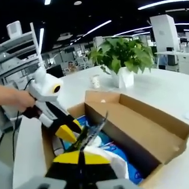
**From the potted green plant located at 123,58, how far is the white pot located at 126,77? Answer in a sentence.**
My estimate is 11.9 cm.

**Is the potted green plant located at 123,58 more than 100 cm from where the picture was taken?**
nope

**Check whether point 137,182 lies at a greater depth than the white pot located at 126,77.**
nope

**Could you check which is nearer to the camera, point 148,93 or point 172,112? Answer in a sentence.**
It looks like point 172,112 is nearer.

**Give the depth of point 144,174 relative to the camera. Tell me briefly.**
Approximately 14.0 cm.

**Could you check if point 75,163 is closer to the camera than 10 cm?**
yep

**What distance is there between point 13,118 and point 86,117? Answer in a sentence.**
The distance is about 101.4 cm.

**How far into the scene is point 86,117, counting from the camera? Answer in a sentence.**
Its depth is about 35.2 cm.

